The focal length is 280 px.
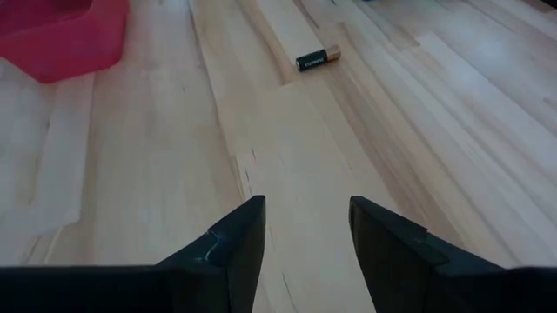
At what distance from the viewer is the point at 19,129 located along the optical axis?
12.49 inches

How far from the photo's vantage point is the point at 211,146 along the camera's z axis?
26.7 centimetres

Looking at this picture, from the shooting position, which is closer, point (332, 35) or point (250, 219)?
point (250, 219)

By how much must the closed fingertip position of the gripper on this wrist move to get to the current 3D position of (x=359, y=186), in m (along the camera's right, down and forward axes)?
(0.052, 0.004, 0.116)

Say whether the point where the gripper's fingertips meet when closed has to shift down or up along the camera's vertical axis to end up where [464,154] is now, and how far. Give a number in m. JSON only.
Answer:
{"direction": "up", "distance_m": 0.022}

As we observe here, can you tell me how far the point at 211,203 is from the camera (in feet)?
0.770

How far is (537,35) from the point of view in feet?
0.956

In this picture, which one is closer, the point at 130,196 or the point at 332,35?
the point at 130,196

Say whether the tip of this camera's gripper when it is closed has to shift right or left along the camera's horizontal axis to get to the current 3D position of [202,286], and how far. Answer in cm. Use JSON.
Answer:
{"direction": "left", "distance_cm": 2.3}

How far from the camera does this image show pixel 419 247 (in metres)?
0.065

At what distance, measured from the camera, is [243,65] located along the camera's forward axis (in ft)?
1.066

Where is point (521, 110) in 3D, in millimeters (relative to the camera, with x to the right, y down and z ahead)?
(210, -42, 244)

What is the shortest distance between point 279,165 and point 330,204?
56mm

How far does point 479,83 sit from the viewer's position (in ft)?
0.876

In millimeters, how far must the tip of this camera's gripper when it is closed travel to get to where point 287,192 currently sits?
122

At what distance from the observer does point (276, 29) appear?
35.5 cm

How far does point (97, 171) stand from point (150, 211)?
8.0cm

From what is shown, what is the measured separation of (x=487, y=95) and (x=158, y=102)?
33.0 centimetres

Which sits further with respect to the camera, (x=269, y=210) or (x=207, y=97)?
(x=207, y=97)

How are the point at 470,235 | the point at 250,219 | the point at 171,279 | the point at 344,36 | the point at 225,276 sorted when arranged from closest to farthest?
the point at 171,279 < the point at 225,276 < the point at 250,219 < the point at 470,235 < the point at 344,36

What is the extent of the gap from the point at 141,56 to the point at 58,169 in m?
0.171

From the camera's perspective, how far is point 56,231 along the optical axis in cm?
23.9

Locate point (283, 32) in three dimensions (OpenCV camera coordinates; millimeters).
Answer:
(2, -157, 350)

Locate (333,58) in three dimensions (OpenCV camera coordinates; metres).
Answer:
(0.057, -0.108, 0.305)

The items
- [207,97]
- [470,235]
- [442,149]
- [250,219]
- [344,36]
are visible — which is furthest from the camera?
[344,36]

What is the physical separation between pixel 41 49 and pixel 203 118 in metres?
0.207

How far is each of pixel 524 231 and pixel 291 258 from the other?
0.529 feet
